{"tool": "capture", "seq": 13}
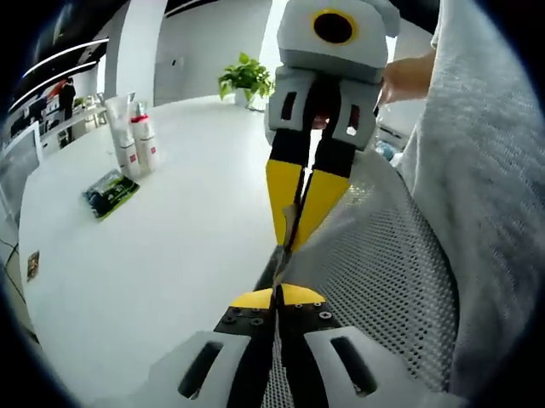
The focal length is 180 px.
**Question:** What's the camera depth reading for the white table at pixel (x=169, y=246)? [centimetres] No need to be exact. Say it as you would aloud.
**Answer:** twenty-one centimetres

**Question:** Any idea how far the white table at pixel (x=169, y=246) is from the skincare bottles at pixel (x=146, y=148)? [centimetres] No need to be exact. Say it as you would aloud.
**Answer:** twenty-three centimetres

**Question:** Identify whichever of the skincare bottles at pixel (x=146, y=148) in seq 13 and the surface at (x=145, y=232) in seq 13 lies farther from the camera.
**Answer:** the skincare bottles at pixel (x=146, y=148) in seq 13

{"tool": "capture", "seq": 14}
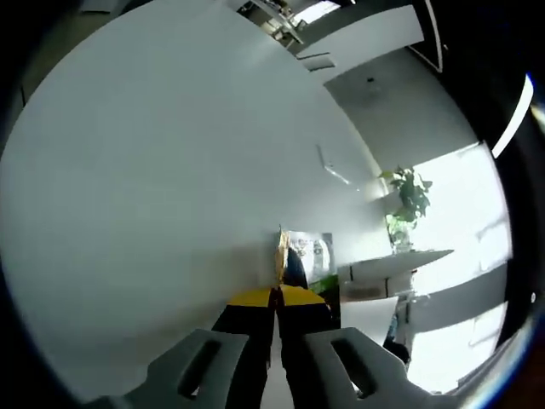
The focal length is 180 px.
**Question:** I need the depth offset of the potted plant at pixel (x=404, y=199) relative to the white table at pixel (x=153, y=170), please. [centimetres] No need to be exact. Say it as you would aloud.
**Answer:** seventy-eight centimetres

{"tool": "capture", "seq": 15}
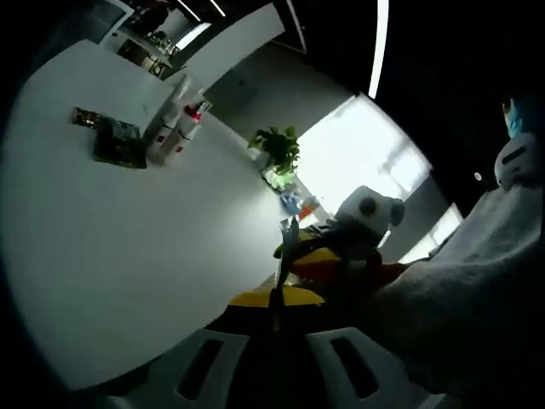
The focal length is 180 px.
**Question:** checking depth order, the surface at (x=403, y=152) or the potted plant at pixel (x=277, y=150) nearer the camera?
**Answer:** the potted plant at pixel (x=277, y=150)

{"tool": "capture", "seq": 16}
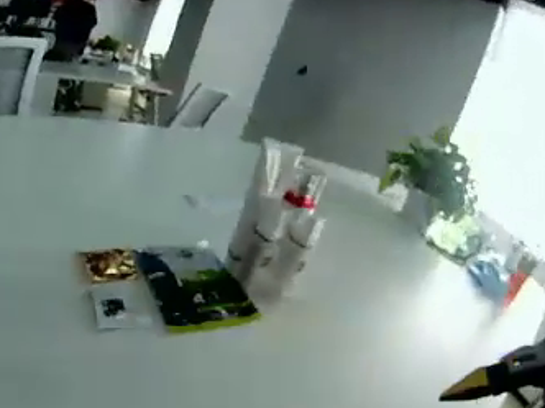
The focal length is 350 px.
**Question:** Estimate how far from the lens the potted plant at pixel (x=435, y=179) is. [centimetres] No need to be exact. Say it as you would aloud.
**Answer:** one hundred fifteen centimetres

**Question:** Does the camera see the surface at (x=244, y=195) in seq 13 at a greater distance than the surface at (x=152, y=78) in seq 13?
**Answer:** no

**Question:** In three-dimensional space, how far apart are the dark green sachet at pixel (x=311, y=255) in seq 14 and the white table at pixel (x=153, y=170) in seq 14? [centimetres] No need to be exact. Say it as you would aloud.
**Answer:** nineteen centimetres

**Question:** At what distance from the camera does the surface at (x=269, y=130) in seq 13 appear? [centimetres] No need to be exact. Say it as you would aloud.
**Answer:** eleven centimetres

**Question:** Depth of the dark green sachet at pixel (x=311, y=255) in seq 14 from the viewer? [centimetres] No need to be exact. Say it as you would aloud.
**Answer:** twenty-one centimetres

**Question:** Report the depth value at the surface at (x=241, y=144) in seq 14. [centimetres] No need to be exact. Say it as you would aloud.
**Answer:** eighteen centimetres

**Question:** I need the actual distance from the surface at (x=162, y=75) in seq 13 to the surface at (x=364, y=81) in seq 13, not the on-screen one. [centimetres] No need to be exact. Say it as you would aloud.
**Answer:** three hundred seventy-six centimetres

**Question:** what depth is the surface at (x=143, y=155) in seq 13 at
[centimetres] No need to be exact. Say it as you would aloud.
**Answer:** twenty-nine centimetres

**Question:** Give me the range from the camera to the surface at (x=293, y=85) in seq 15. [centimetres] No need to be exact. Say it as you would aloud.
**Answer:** two hundred sixty-three centimetres

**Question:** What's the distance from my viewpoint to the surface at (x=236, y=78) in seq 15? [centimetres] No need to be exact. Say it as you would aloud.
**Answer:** two hundred eighty-seven centimetres

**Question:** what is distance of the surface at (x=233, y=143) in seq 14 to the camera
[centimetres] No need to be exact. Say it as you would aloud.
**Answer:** seventeen centimetres

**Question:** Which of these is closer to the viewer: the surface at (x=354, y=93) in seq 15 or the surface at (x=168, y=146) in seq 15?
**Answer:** the surface at (x=168, y=146) in seq 15

